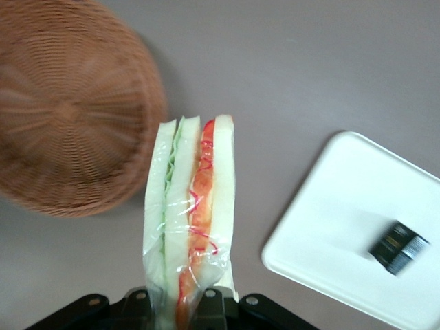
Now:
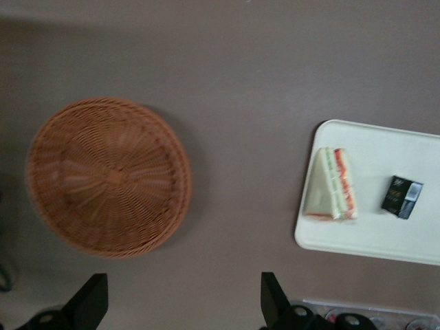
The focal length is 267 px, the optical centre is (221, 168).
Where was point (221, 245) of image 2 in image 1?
hidden
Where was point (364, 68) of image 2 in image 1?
[414, 83]
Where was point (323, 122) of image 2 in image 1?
[343, 131]
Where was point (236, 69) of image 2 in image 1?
[264, 27]
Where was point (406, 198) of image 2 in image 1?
[403, 251]
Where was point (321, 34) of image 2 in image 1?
[382, 21]
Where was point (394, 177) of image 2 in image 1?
[396, 222]
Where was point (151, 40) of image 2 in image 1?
out of view
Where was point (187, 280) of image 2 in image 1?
[121, 261]
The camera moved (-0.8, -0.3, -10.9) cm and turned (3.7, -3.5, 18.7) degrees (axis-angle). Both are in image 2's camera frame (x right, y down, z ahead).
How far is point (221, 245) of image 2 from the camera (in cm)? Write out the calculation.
Match in image 1: hidden, so can't triangulate
Estimated depth ≈ 55.8 cm
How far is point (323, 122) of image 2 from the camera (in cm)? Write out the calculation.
Match in image 1: (343, 131)
Lens distortion: small
With the camera's turn undone = (343, 131) rotated by (-3.7, 3.5, -18.7) degrees = (345, 107)
Parallax in x = 345 - 323 = 22 px
Pixels from centre = 345 - 221 = 124 px
Depth = (focal length · move right - pixels from centre · move ahead) / parallax = (267 · (-0.8) - 124 · (-10.9)) / 22 = (-213.6 - (-1351.6)) / 22 = 1138 / 22 = 51.7 cm
